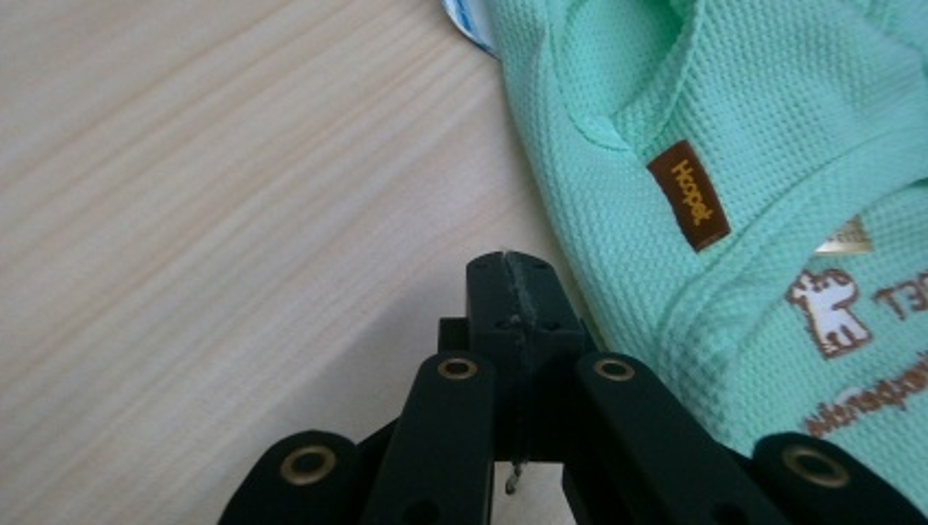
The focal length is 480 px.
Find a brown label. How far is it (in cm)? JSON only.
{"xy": [677, 169], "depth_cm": 14.5}
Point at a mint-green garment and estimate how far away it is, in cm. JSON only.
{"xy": [778, 331], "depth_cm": 13.1}
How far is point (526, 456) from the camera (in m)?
0.077
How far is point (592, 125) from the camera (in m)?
0.151
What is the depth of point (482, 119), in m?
0.151
